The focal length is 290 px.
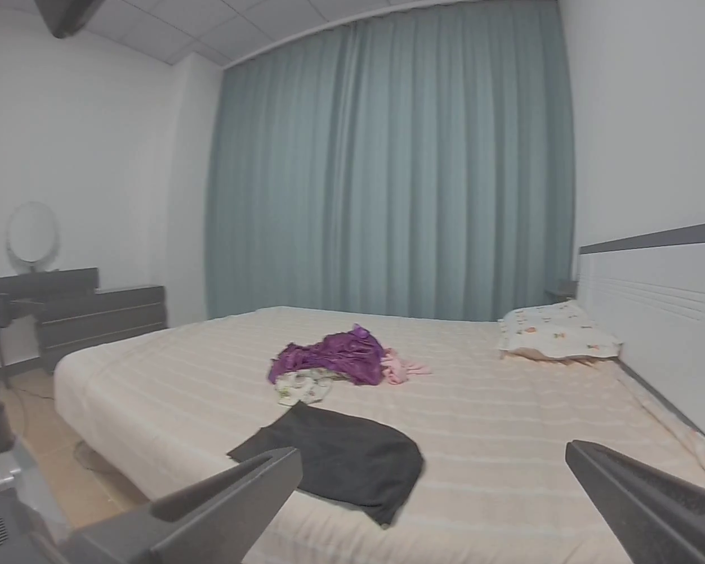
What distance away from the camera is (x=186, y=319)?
9.368 feet

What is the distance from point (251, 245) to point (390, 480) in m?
2.63

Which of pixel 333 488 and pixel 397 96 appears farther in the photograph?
pixel 397 96

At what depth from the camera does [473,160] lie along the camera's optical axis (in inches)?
70.76

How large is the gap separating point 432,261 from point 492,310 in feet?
1.78

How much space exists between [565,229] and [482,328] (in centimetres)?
92.2

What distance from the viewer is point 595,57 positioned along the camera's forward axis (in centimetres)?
93.1

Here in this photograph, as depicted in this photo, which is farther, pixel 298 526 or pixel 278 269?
pixel 278 269

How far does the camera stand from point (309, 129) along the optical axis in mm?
2386

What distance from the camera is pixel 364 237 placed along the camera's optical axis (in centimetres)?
219.8

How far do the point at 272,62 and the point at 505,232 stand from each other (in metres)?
2.78

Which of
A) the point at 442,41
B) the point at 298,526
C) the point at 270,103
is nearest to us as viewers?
the point at 298,526

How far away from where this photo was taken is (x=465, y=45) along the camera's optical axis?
69.10 inches

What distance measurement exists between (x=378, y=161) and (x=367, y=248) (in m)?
0.65

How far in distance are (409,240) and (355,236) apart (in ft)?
1.42

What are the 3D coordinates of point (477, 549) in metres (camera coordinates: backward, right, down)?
(-0.247, 0.133, 0.327)

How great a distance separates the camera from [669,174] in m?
0.48

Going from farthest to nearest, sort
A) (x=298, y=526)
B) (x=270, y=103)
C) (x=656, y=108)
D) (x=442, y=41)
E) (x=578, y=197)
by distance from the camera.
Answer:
(x=270, y=103) → (x=442, y=41) → (x=578, y=197) → (x=656, y=108) → (x=298, y=526)

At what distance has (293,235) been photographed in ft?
8.19

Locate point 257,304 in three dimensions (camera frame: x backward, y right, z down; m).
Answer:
(-2.729, -0.890, 0.199)

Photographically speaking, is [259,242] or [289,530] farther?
[259,242]

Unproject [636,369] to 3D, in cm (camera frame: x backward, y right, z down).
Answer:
(-56.4, 81.1, 24.8)

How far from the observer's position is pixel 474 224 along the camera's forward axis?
1.82 meters
